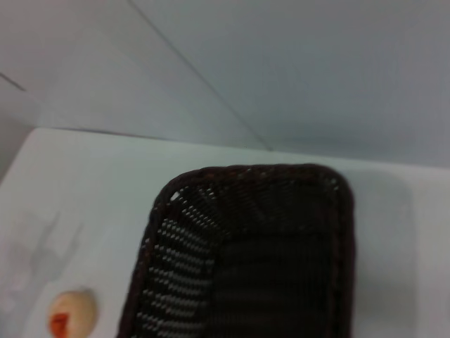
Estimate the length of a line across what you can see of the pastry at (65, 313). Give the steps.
Physical span ≈ 5.5 cm
Opposite edges: (48, 313), (96, 313)
Span in pixels = 96 - 48 = 48 px
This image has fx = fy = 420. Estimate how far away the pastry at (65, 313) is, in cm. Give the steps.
Distance = focal length · physical span / span in pixels = 420 · 5.5 / 48 = 48.1 cm
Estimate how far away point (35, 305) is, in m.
0.61
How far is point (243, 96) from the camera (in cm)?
39.0
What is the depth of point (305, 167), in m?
0.36
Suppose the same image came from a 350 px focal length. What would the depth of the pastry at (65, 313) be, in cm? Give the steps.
Distance = focal length · physical span / span in pixels = 350 · 5.5 / 48 = 40.1 cm
